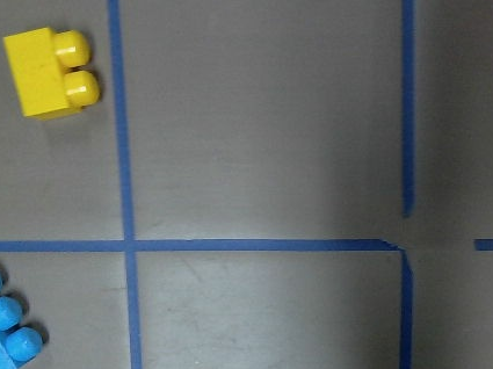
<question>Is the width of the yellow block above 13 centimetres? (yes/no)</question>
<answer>no</answer>
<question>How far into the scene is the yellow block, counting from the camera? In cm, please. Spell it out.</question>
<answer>forty-three centimetres</answer>
